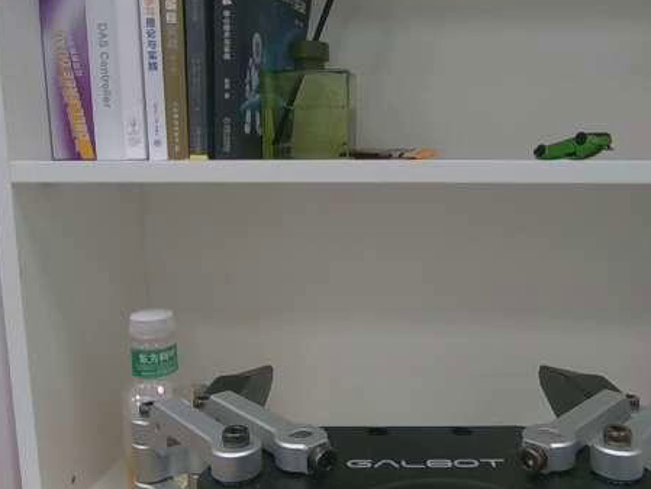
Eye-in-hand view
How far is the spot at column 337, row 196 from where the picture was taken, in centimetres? 71.6 centimeters
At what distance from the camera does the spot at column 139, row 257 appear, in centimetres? 74.6 centimeters
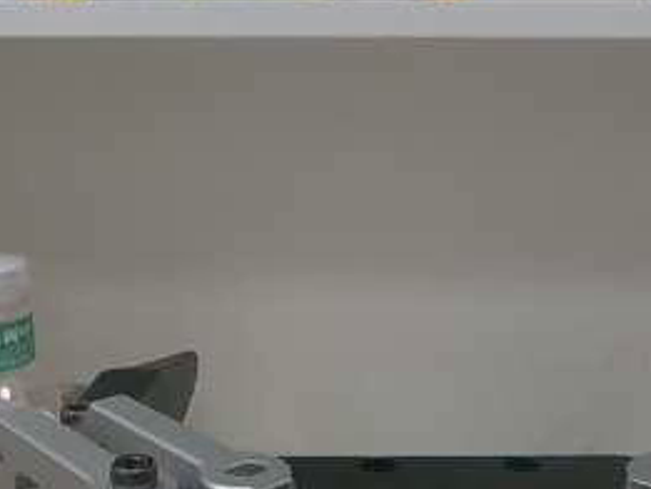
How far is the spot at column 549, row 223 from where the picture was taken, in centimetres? 71.7 centimeters
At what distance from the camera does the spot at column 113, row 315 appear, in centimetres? 77.1 centimeters
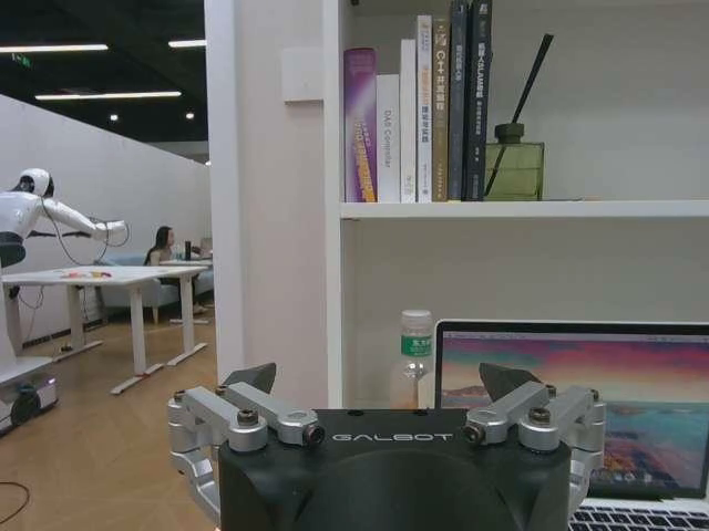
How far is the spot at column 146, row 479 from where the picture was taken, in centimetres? 186.8 centimeters
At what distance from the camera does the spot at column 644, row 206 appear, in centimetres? 50.4 centimeters
